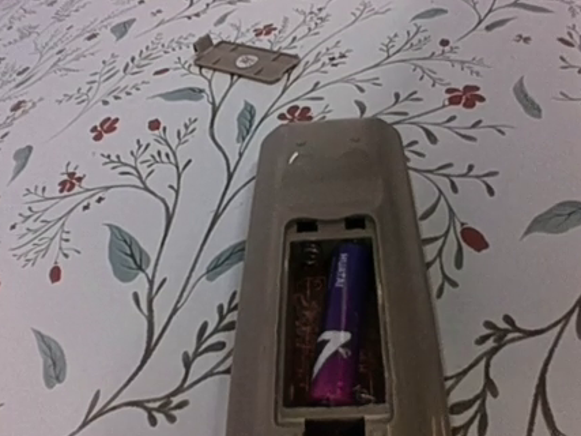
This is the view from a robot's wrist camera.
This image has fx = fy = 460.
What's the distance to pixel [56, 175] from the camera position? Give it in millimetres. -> approximately 197mm
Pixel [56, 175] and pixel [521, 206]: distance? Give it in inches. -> approximately 7.7in
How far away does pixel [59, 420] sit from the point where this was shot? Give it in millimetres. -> approximately 121mm
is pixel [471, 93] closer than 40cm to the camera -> yes
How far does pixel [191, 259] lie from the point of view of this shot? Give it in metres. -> approximately 0.152m
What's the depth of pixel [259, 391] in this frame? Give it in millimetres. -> approximately 92mm
